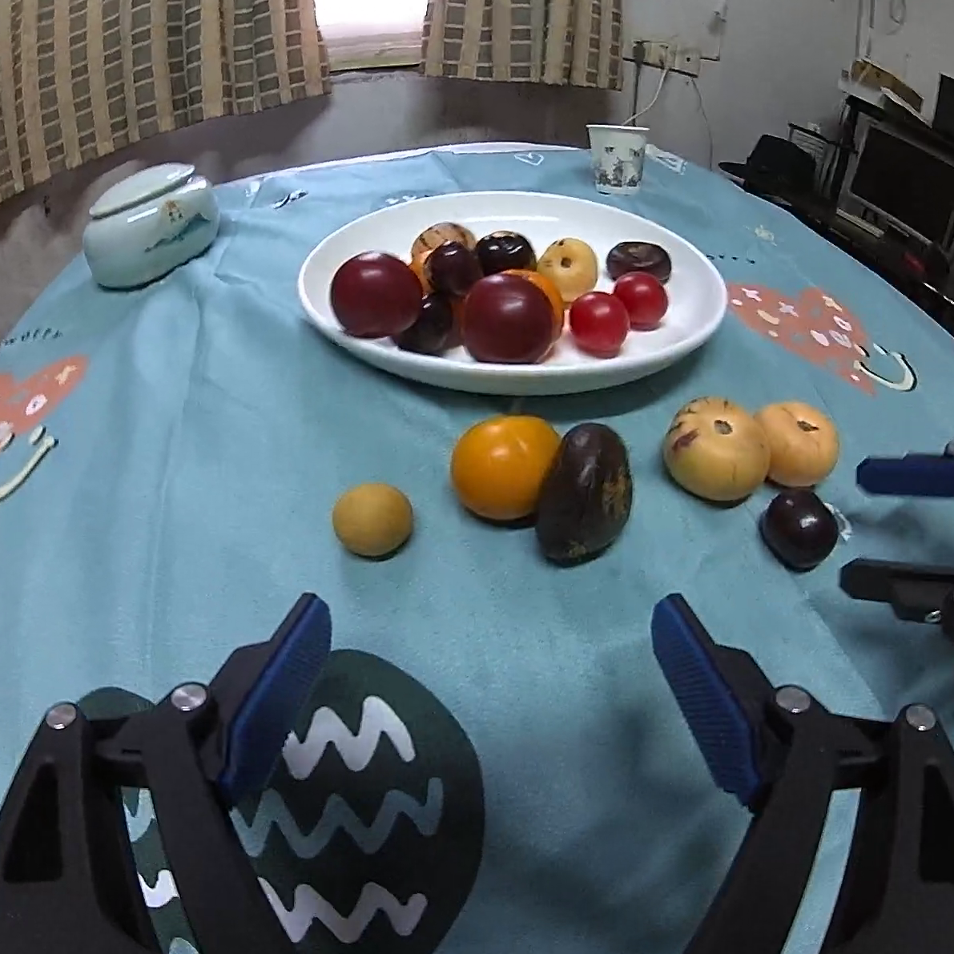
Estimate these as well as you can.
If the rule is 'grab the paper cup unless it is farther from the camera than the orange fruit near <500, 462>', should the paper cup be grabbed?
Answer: No
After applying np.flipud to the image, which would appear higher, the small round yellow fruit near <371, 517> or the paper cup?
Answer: The small round yellow fruit
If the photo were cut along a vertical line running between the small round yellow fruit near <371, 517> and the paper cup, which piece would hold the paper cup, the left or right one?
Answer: Right
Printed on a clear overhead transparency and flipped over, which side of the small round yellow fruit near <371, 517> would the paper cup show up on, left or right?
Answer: Left
